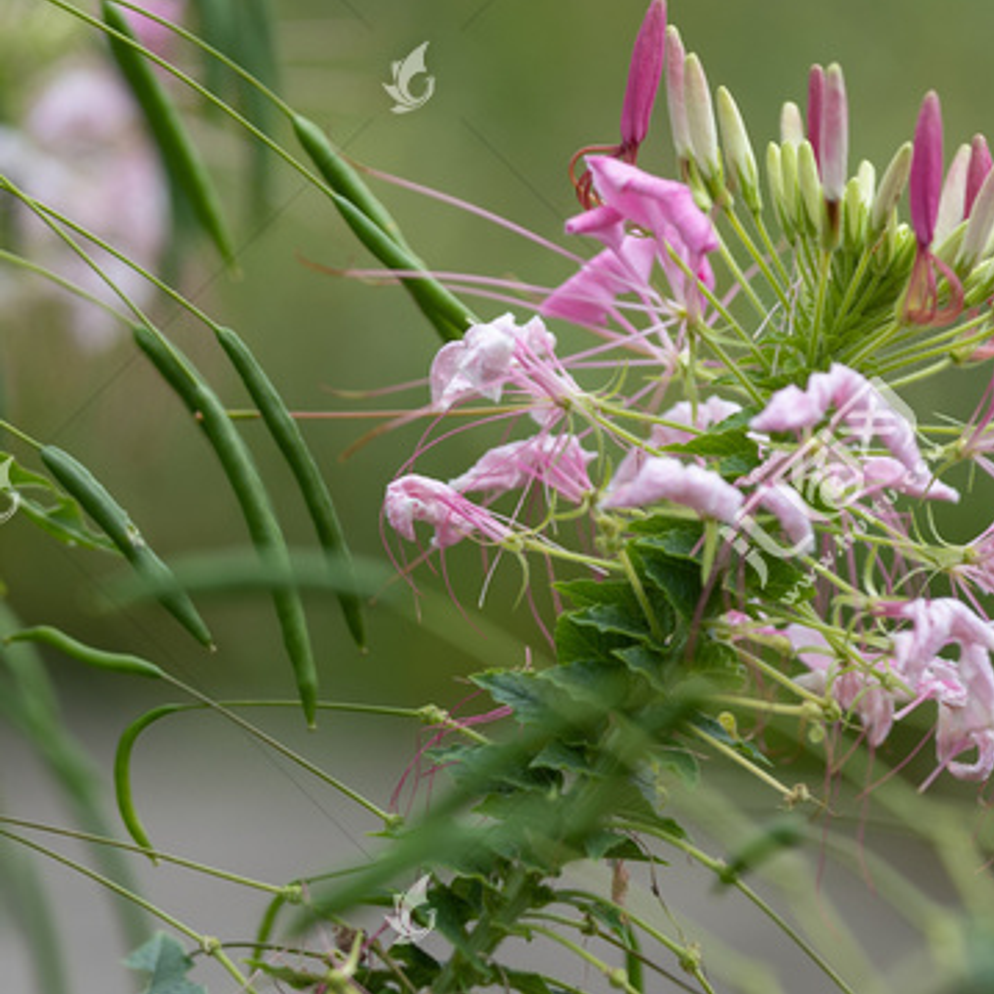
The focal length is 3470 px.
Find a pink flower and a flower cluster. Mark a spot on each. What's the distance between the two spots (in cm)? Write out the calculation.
Pink flower: pixel (856, 425), depth ≈ 49.4 cm
Flower cluster: pixel (818, 413), depth ≈ 48.6 cm
Gap in the image plane ≈ 0.6 cm
Depth gap = 49.4 - 48.6 = 0.8 cm
Distance = sqrt(gap in the image plane^2 + depth gap^2) = sqrt(0.6^2 + 0.8^2) = 1.0 cm
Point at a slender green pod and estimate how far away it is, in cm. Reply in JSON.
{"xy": [245, 499], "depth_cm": 48.8}
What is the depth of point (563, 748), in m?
0.46
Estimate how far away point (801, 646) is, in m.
0.51
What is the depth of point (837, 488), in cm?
49.4
